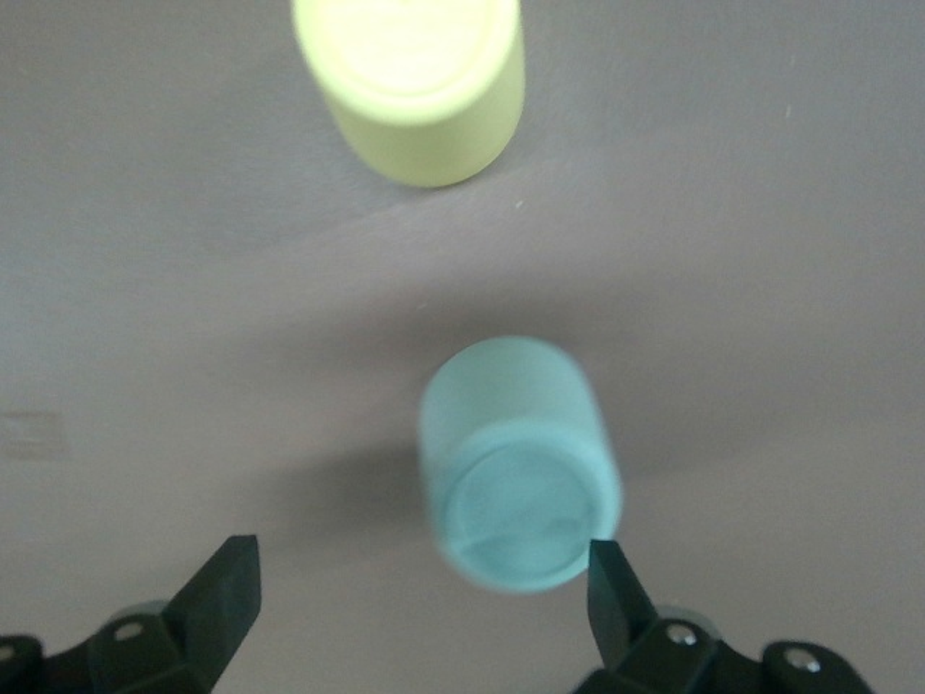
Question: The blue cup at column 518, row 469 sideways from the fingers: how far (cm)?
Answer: right by 2.6

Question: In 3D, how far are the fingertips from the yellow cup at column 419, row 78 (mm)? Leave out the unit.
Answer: 131

